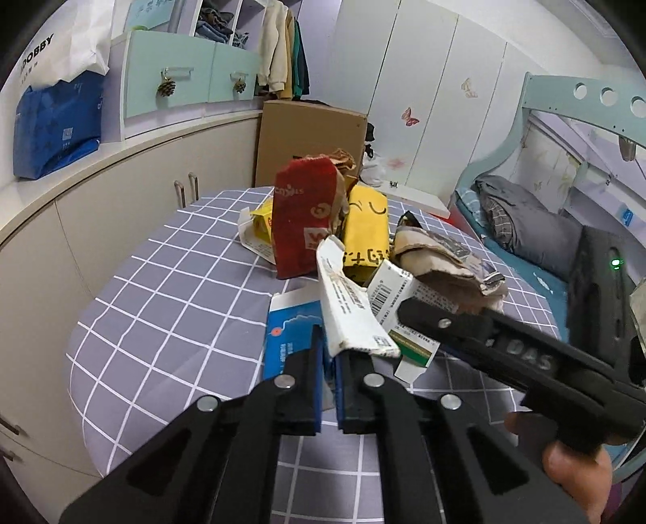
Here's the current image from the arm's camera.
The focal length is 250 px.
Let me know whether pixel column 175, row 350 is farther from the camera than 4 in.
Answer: yes
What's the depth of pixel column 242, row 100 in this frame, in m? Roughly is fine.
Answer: Its depth is about 0.86 m.
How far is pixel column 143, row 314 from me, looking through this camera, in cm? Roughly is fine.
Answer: It's about 17 cm away.
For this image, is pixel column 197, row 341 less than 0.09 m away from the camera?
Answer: no
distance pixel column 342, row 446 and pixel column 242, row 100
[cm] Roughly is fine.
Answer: Roughly 118 cm.
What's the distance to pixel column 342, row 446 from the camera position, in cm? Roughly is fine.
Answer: Somewhere near 13 cm.
